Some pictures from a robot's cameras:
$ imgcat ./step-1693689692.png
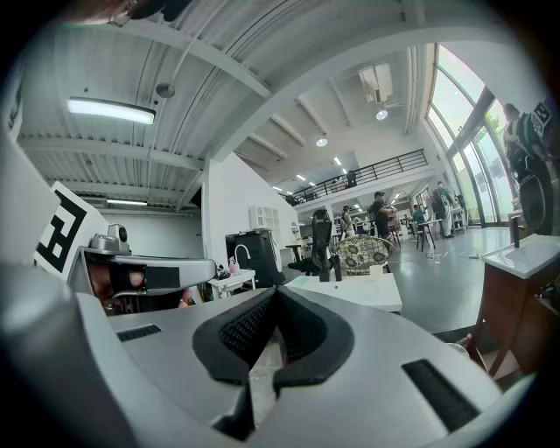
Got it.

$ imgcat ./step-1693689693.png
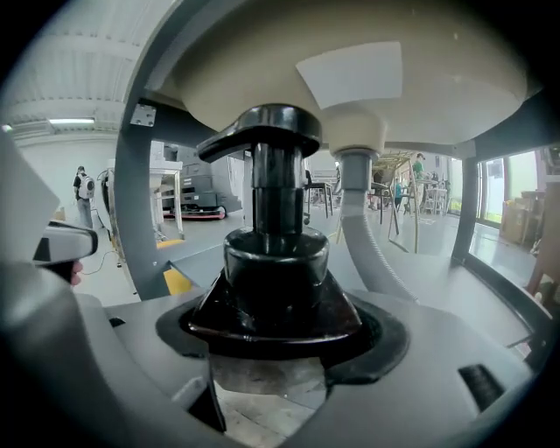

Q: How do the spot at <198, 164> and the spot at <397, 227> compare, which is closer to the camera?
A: The spot at <397, 227>, it seems.
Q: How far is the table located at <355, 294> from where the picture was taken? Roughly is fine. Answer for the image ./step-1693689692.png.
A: I'd estimate 0.6 m.
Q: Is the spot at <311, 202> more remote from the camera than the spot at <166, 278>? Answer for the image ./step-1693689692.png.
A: Yes
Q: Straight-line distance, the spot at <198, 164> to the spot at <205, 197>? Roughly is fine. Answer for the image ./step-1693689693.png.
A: Roughly 0.4 m.
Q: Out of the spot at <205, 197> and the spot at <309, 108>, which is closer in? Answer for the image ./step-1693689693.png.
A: the spot at <309, 108>
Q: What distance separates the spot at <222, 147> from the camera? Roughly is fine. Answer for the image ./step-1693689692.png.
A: About 1.8 m.
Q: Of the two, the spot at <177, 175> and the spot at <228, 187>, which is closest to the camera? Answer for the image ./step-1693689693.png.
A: Should be the spot at <177, 175>.
